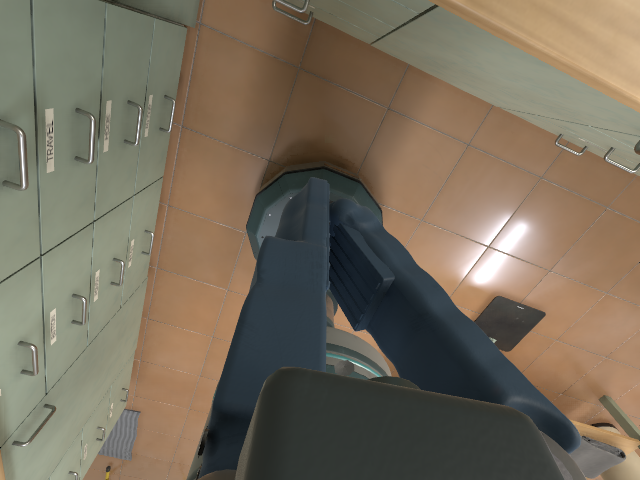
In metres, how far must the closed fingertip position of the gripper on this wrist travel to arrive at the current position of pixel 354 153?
1.107

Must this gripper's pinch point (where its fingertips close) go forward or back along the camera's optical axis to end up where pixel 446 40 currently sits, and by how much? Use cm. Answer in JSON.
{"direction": "forward", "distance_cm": 36.4}

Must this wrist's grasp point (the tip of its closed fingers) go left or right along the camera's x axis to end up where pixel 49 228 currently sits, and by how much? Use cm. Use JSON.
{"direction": "left", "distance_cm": 56.2}

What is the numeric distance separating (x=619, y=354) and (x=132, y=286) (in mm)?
2476

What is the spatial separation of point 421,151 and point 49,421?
5.005 feet

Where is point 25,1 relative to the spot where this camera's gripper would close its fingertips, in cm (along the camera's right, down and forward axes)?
(-41.3, -32.0, 28.4)

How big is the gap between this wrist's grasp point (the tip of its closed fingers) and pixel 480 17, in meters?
0.284

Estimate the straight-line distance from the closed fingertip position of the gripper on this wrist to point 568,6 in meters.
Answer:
0.333

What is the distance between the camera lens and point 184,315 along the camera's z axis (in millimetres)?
1607

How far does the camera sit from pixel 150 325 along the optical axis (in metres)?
1.644

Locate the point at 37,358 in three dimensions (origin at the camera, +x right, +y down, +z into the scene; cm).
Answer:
(-63.8, 26.8, 70.1)

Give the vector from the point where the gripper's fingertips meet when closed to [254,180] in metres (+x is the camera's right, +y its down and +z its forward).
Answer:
(-0.267, -0.227, 1.108)

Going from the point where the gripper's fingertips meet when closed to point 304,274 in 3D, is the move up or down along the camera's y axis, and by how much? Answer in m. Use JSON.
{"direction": "down", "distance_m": 0.023}

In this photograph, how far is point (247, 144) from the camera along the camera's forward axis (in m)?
1.190

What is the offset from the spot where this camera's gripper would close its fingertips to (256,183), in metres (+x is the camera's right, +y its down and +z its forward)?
(-0.260, -0.216, 1.114)

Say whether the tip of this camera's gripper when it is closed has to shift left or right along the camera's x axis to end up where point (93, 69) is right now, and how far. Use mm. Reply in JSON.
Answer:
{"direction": "left", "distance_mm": 444}

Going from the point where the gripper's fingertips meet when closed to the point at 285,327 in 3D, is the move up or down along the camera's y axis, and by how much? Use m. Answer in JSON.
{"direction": "down", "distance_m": 0.033}

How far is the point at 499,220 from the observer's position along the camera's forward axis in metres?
1.330

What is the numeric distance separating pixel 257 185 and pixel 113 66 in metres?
0.651

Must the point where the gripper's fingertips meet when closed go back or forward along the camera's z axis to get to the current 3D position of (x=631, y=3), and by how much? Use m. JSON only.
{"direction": "forward", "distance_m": 0.134}
